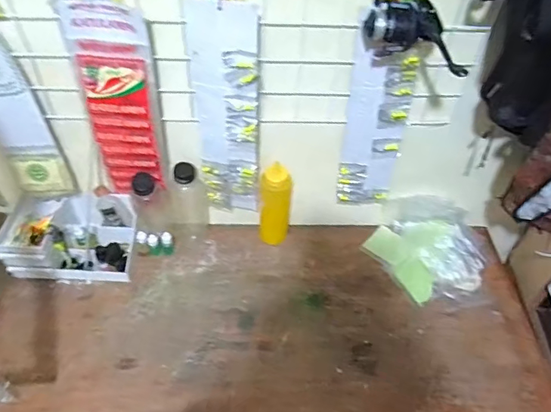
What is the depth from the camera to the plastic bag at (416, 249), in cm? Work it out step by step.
Edge pixels: (362, 248), (481, 248)
True size across the line of sight: about 23.5 cm
Size in pixels = 481 - 362 = 119 px
Focal length: about 450 px
Depth = focal length * true size / size in pixels = 450 * 23.5 / 119 = 88.9 cm
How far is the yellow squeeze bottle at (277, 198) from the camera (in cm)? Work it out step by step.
Edge pixels: (276, 161), (275, 245)
True size across the line of sight: about 16.5 cm
Size in pixels = sqrt((276 - 275)^2 + (245 - 161)^2) = 84 px
Depth = focal length * true size / size in pixels = 450 * 16.5 / 84 = 88.4 cm
